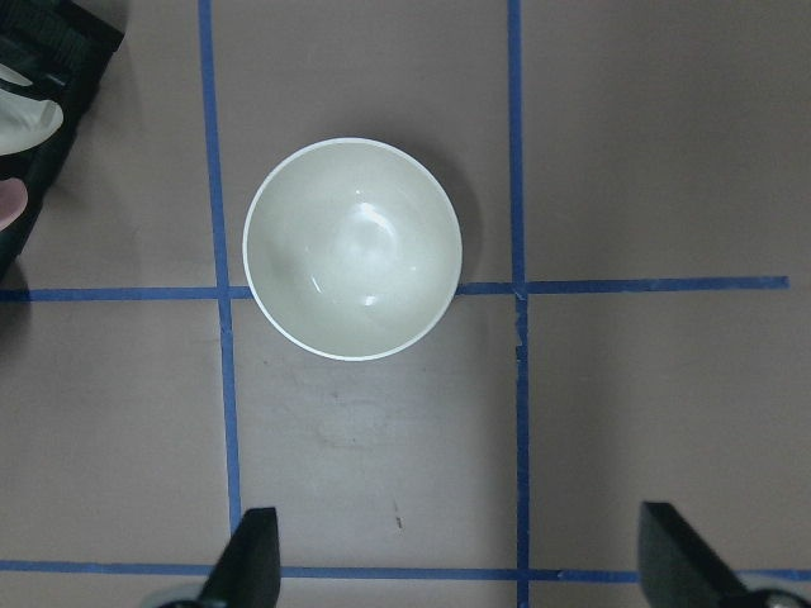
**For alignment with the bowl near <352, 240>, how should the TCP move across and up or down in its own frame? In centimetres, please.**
left by 5.9; up by 7.5

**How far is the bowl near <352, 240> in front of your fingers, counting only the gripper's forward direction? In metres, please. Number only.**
0.315

